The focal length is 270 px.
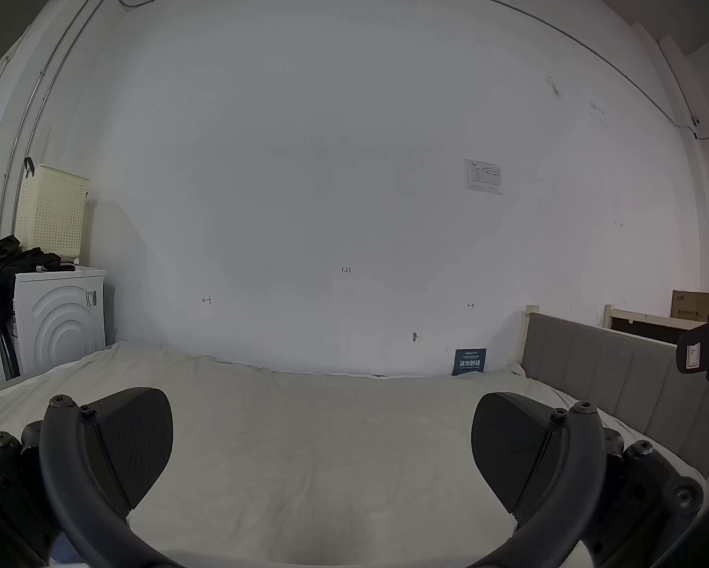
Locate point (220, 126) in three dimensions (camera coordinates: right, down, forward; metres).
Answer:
(-0.662, -0.785, 1.075)

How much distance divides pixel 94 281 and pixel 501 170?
7.065ft

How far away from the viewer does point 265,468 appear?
502mm

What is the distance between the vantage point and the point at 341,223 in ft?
3.812

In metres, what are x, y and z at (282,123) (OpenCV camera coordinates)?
(-0.336, -0.772, 1.100)

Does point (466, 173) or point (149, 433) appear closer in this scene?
point (149, 433)

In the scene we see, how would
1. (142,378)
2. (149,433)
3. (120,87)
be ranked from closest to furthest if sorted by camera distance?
(149,433) < (142,378) < (120,87)

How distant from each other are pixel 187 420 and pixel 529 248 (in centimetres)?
162.6

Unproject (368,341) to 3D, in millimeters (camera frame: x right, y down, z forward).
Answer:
(65, 261, 1205)

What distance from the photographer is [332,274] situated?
1.174 meters

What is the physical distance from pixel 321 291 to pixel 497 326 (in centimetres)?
89.5

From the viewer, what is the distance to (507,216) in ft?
3.987

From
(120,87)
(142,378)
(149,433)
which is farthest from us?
(120,87)

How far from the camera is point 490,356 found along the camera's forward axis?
125.5 cm

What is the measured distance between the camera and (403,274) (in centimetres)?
119.7

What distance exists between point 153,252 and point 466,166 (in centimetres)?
164.4

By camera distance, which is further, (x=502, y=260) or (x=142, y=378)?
(x=502, y=260)

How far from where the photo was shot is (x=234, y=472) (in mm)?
462

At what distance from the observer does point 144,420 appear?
0.203 ft

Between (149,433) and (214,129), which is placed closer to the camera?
(149,433)

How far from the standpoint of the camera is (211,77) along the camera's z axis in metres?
1.035

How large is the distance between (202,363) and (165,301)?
421mm

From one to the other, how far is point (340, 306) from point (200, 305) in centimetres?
66.7
